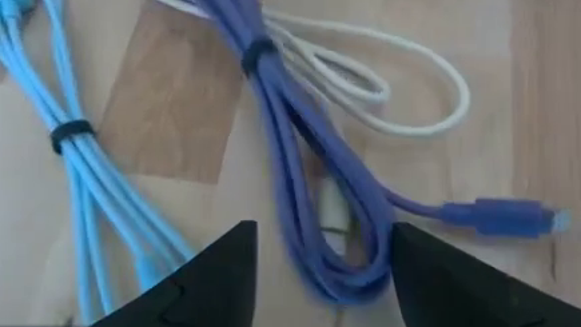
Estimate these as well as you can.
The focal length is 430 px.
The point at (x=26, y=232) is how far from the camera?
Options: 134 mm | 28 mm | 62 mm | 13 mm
134 mm
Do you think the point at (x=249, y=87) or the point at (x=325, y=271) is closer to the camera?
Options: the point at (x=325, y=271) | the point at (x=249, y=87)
the point at (x=325, y=271)
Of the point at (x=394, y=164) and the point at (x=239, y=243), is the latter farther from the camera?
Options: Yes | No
No
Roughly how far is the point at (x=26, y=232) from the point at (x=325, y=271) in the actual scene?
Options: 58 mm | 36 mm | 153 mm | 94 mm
94 mm
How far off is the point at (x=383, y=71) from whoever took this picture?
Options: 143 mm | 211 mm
143 mm
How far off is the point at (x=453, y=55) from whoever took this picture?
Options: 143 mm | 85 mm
143 mm
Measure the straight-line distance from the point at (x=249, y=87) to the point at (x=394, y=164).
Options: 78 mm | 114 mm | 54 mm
54 mm
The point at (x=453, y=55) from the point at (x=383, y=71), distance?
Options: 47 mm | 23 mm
23 mm
